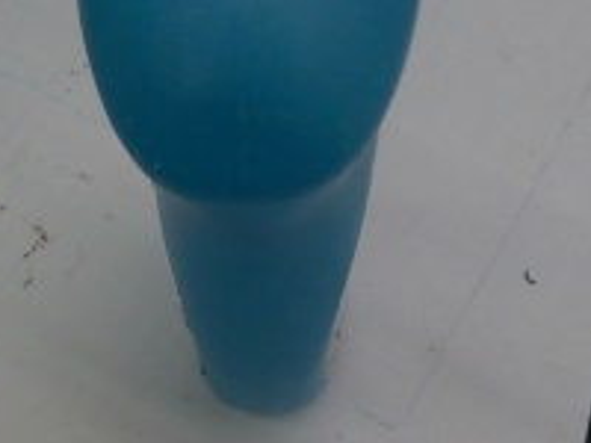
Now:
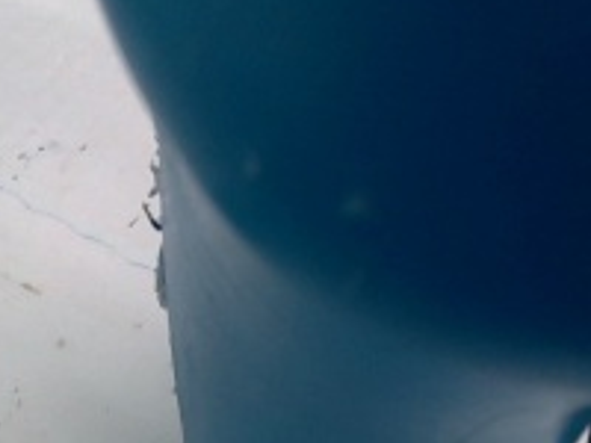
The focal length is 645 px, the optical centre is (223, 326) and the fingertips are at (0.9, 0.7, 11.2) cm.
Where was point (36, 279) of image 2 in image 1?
[88, 170]
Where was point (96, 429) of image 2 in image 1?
[133, 275]
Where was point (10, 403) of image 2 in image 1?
[75, 258]
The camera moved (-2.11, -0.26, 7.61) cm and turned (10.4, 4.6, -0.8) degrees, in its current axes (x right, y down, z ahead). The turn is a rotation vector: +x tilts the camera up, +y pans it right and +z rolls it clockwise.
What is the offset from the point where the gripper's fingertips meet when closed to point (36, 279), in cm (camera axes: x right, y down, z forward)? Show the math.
In image 1: (88, 170)
Lens distortion: small
Corrected for the turn = (88, 170) rotated by (-10.4, -4.6, 0.8) degrees = (39, 286)
Disparity in y = 286 - 279 = 7 px, too small to triangulate
Depth: about 19.7 cm
Right of the camera = (x - centre x) * depth / focal length = (36 - 223) * 19.7 / 645 = -5.7 cm
Down from the camera = (y - centre y) * depth / focal length = (279 - 326) * 19.7 / 645 = -1.4 cm
From the fingertips = (right, down, depth) - fingertips = (-5.7, -1.4, 19.7) - (0.9, 0.7, 11.2) = (-6.6, -2.1, 8.5) cm
Would closing now pinch that exact spot? no
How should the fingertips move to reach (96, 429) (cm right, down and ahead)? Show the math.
In image 1: (133, 275)
Lens distortion: small
Corrected for the turn = (133, 275) rotated by (-10.4, -4.6, 0.8) degrees = (79, 391)
Disparity in y = 391 - 429 = -38 px
Pixels from centre = 391 - 326 = 65 px
Depth = (focal length * move down - pixels from centre * move ahead) / disparity = (645 * (-0.26) - 65 * 7.61) / (-38) = (-167.7 - 494.65) / (-38) = -662.35 / (-38) = 17.4 cm
Right of the camera = (x - centre x) * depth / focal length = (96 - 223) * 17.4 / 645 = -3.4 cm
Down from the camera = (y - centre y) * depth / focal length = (429 - 326) * 17.4 / 645 = 2.8 cm
From the fingertips = (right, down, depth) - fingertips = (-3.4, 2.8, 17.4) - (0.9, 0.7, 11.2) = (-4.3, 2.1, 6.2) cm
Would closing now pinch that exact spot? no
